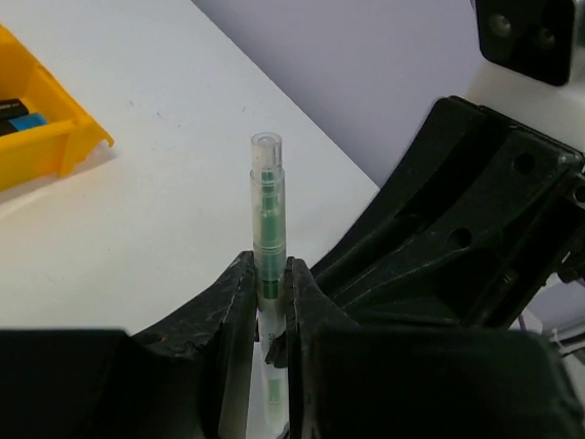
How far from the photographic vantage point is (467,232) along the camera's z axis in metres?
0.148

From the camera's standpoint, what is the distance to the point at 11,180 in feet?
1.228

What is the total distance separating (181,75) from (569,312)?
2.422 ft

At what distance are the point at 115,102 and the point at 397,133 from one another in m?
0.446

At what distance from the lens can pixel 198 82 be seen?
2.070 feet

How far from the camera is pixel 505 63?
0.537ft

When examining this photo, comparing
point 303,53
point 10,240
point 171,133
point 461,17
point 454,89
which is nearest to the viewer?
point 10,240

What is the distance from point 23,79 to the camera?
42.7cm

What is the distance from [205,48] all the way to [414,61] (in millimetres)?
346

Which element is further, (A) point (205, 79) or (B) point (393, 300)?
(A) point (205, 79)

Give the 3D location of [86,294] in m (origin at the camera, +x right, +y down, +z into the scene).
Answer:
(-0.184, 0.067, 0.366)

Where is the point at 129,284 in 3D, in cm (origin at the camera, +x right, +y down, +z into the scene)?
(-15.6, 6.2, 39.2)

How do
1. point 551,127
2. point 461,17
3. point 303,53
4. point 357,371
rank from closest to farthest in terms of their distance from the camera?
point 357,371 → point 551,127 → point 461,17 → point 303,53

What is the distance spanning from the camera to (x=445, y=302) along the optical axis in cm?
17.0

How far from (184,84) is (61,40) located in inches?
6.53

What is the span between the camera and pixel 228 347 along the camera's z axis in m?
0.078

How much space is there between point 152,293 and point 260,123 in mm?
346

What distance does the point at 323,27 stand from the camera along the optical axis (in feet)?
2.285

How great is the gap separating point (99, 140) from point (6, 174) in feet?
0.309

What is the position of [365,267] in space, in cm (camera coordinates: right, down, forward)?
(2.9, 1.9, 16.6)

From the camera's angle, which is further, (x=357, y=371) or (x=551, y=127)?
(x=551, y=127)

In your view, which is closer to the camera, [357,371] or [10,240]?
[357,371]

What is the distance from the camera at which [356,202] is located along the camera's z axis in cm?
66.4
